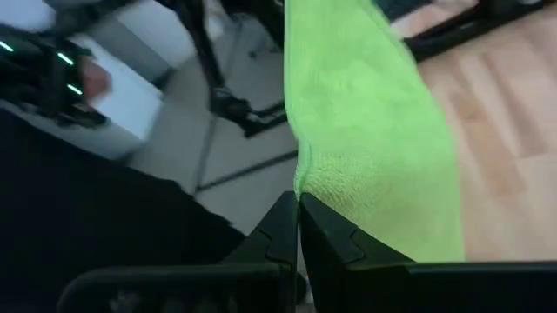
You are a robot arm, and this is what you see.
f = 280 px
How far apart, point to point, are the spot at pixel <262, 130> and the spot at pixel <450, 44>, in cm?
About 49.3 centimeters
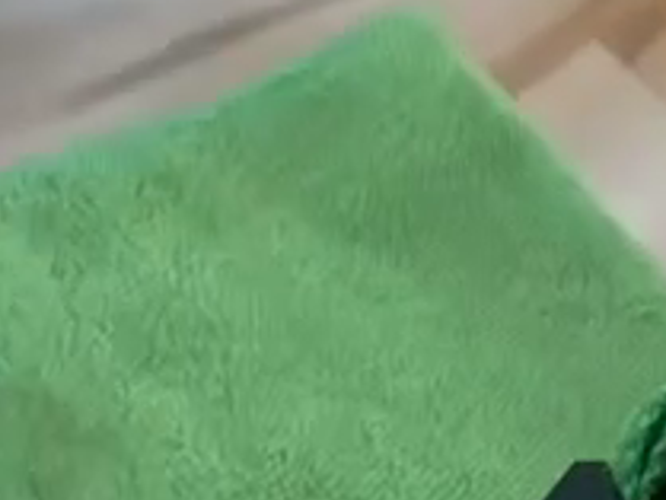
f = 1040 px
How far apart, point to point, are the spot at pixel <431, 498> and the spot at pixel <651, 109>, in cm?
About 17.0 centimeters
